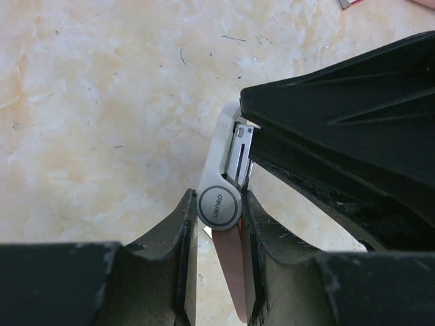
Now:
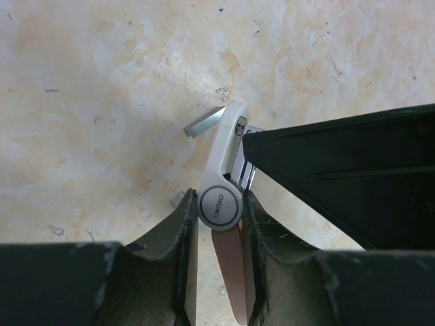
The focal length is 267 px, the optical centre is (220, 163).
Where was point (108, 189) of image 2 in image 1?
[155, 218]
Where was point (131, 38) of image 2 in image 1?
[172, 106]
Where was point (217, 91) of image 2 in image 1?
hidden
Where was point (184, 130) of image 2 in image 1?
hidden
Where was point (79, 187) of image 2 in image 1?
[135, 216]
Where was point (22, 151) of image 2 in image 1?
[98, 190]
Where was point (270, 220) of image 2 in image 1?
on the gripper
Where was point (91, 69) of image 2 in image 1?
[144, 130]
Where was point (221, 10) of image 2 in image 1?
[239, 78]
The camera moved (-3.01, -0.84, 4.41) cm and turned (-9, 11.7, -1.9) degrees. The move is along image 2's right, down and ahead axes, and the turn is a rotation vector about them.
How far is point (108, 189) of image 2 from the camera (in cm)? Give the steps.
Match in image 1: (155, 218)
Lens distortion: small
With the camera's turn undone = (155, 218) rotated by (9, -11.7, 1.9) degrees = (94, 174)
Parallax in y = 174 - 189 = -15 px
Pixels from centre = 174 - 163 = 11 px
Depth = (focal length * move down - pixels from centre * move ahead) / parallax = (267 * (-0.84) - 11 * 4.41) / (-15) = (-224.28 - 48.51) / (-15) = -272.79 / (-15) = 18.2 cm
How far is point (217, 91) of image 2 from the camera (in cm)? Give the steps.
Match in image 1: hidden, so can't triangulate
Estimated depth ~ 20.9 cm
